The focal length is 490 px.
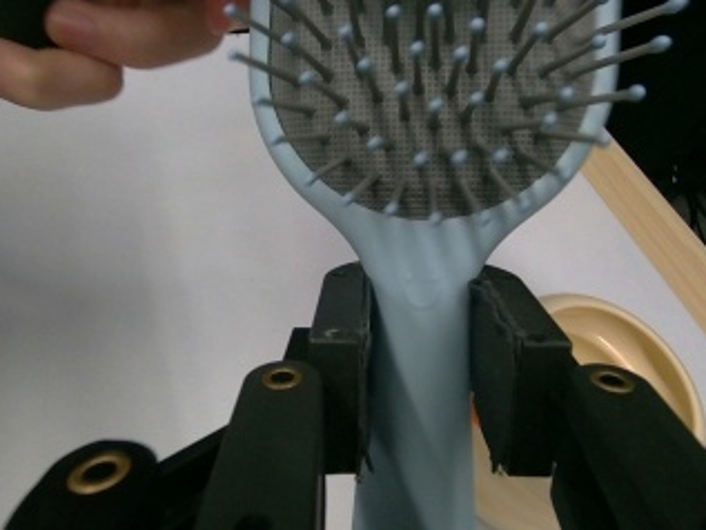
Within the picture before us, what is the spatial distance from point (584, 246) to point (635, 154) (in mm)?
1072

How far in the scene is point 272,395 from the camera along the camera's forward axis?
62 mm

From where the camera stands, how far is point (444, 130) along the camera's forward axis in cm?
8.3

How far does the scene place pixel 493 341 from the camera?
0.075m

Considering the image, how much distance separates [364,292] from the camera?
0.275 feet

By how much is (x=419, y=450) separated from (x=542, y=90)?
65mm

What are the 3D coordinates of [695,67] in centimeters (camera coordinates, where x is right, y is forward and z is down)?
(76.5, 104.6, -44.0)

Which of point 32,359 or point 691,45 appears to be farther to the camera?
point 691,45

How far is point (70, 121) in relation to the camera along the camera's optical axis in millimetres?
362

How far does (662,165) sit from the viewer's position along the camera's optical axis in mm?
1279

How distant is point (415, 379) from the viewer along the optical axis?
0.275 feet

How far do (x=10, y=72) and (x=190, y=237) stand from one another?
19.9cm

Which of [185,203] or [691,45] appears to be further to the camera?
[691,45]

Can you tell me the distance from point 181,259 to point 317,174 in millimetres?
256

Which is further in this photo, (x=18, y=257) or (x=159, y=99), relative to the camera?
(x=159, y=99)

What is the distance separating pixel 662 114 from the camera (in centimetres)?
114.7

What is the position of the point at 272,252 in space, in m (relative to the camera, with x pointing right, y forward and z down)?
(-0.054, 0.329, -0.008)
